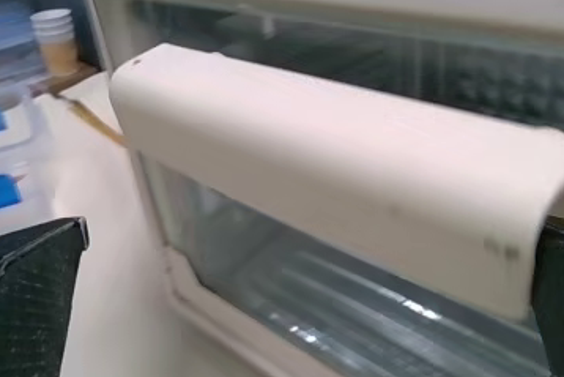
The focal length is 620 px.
What does the bar-shaped cream door handle seen at (345, 169) measure across in cm? Return JSON.
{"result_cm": 3}
Tell me the distance from the viewpoint to the bar-shaped cream door handle seen at (345, 169). Give it in cm. Return JSON.
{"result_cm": 12}
